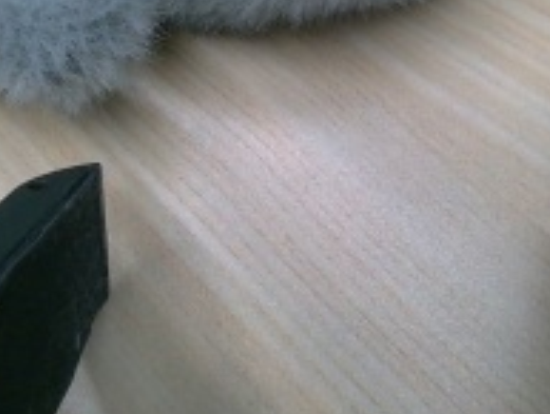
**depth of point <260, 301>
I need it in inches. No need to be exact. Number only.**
4

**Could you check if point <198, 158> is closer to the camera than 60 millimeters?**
nope

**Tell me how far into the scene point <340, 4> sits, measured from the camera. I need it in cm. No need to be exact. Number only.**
12

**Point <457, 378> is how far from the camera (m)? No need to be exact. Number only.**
0.10

